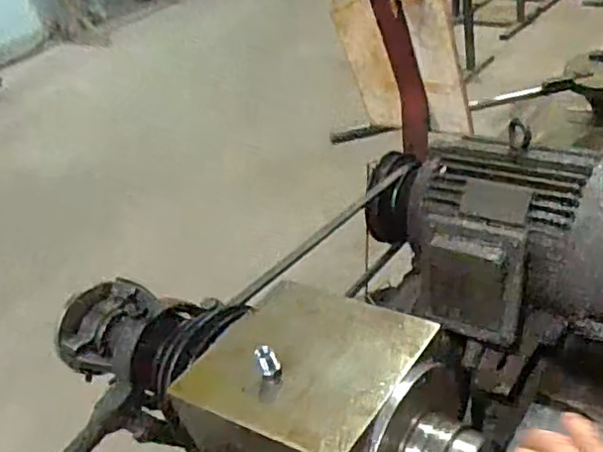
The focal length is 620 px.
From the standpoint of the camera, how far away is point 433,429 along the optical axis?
0.461m

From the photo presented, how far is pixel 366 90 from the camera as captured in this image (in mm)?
1085

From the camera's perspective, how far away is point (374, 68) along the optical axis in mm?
1037

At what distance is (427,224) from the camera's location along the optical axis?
74.2cm

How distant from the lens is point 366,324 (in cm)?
52.5

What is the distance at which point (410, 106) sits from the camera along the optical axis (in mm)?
1039

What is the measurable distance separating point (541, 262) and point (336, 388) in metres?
0.327

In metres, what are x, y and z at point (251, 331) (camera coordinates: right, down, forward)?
(-0.041, 0.093, 0.549)

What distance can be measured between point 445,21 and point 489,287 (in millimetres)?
420

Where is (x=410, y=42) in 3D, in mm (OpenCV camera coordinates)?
(166, -265, 954)

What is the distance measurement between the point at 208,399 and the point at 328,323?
0.117 meters

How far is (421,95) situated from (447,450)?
27.13 inches

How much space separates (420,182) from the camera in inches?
30.78

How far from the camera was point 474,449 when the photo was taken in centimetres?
44.0

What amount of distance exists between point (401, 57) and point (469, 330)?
0.469 m

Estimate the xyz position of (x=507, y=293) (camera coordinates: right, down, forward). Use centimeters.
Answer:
(22.4, 7.2, 64.6)

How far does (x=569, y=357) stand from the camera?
4.479 feet

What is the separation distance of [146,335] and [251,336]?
141mm
